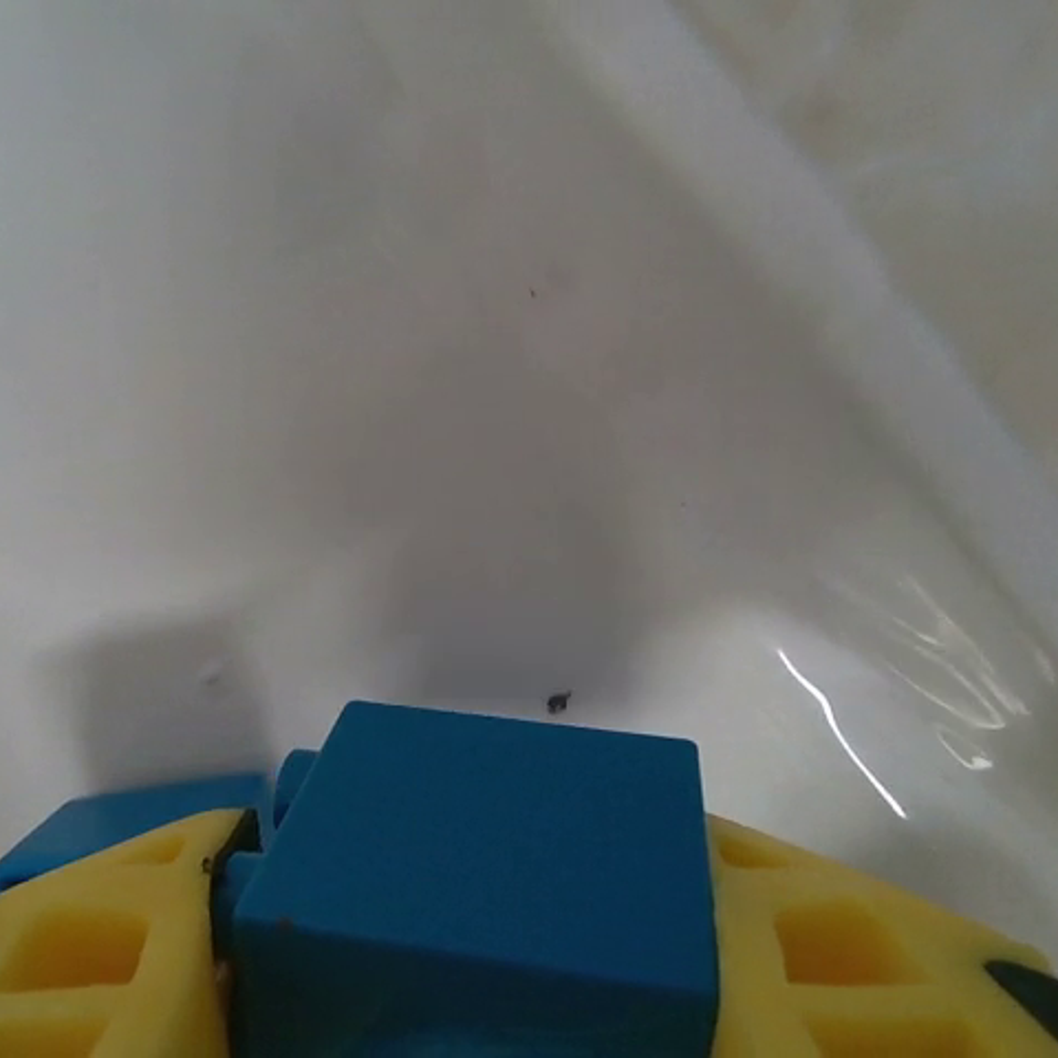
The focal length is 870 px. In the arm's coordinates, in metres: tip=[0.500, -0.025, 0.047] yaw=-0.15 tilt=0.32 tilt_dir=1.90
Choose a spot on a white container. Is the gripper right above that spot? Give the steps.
White container: pixel (408, 331)
Where the gripper would land: (458, 865)
Error right in the image ≈ -0.011 m
Error up in the image ≈ 0.058 m
Image right, in the arm's axes = (cos(yaw), sin(yaw)) = (cos(-0.15), sin(-0.15)) = (0.989, -0.149)
Image up, in the arm's axes = (-sin(yaw), cos(yaw)) = (0.149, 0.989)
Move = error right × image right + error up × image up = -0.011 × (0.989, -0.149) + 0.058 × (0.149, 0.989) = (-0.002, 0.059) m
Target = tip + move = (0.500, -0.025) + (-0.002, 0.059) = (0.498, 0.034) m
Length of the move = √((-0.002)² + 0.059²) = 0.059 m
Lined up (within 0.02 m)? 0.059 ≥ 0.02, so no
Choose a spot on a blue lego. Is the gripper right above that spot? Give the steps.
Blue lego: pixel (477, 871)
Where the gripper would land: (458, 865)
Error right in the image ≈ 0.004 m
Error up in the image ≈ 0.011 m
Image right, in the arm's axes = (cos(yaw), sin(yaw)) = (cos(-0.15), sin(-0.15)) = (0.989, -0.149)
Image up, in the arm's axes = (-sin(yaw), cos(yaw)) = (0.149, 0.989)
Move = error right × image right + error up × image up = 0.004 × (0.989, -0.149) + 0.011 × (0.149, 0.989) = (0.006, 0.010) m
Target = tip + move = (0.500, -0.025) + (0.006, 0.010) = (0.506, -0.015) m
Length of the move = √(0.006² + 0.010²) = 0.012 m
Lined up (within 0.02 m)? 0.012 < 0.02, so yes
